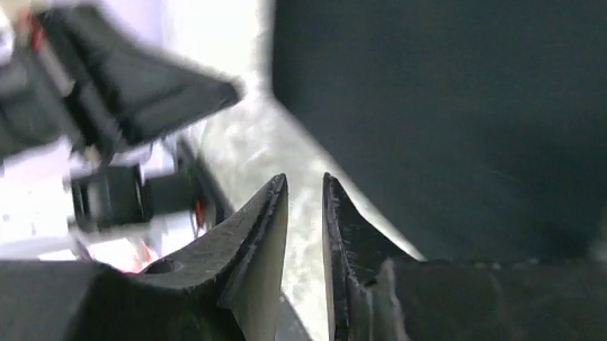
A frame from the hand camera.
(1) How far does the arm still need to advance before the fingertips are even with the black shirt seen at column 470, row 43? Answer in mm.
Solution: The black shirt seen at column 470, row 43: 47 millimeters.
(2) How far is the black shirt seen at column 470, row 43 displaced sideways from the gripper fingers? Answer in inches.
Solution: Maybe 2.4 inches to the right.
